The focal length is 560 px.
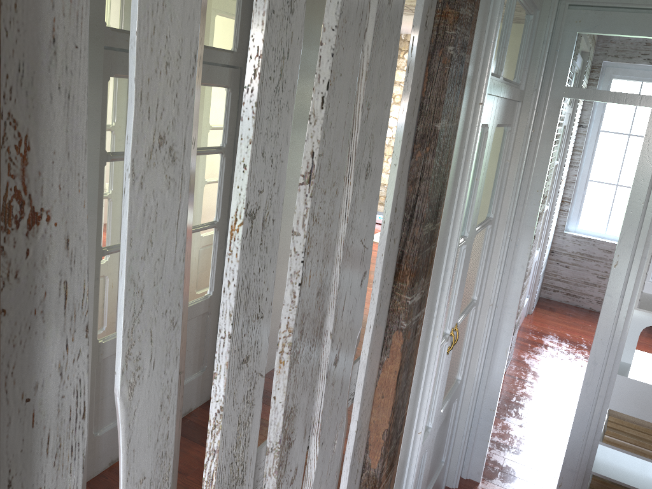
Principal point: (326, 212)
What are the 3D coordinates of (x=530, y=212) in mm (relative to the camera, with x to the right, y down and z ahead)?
(1029, 0, 2833)

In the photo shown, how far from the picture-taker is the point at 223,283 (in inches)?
30.9

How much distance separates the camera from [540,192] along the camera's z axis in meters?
2.80

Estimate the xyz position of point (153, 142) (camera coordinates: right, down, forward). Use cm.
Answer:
(-18, -7, 59)

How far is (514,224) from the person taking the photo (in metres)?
2.86

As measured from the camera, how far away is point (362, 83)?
1030 mm

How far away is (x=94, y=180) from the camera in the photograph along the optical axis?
2.30 metres

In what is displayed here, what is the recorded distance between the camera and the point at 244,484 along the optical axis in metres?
0.94

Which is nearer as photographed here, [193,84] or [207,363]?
[193,84]

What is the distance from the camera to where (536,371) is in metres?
4.61

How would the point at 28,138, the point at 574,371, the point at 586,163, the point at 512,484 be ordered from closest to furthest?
the point at 28,138 → the point at 512,484 → the point at 574,371 → the point at 586,163

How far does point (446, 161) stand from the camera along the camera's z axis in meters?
1.49

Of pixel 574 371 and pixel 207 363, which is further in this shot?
pixel 574 371

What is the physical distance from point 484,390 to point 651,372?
82cm

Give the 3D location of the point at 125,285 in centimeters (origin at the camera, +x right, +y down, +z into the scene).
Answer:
(-21, 8, 59)

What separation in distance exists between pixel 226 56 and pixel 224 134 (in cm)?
43

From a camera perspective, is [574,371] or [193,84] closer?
[193,84]

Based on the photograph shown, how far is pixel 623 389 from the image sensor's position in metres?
2.76

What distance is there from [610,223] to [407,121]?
576 centimetres

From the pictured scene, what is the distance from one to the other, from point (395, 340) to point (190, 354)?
7.10 ft

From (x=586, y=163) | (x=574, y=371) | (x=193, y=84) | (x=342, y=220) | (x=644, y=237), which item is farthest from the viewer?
(x=586, y=163)

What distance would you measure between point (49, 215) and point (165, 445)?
1.23 feet

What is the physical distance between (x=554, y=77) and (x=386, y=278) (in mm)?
1804
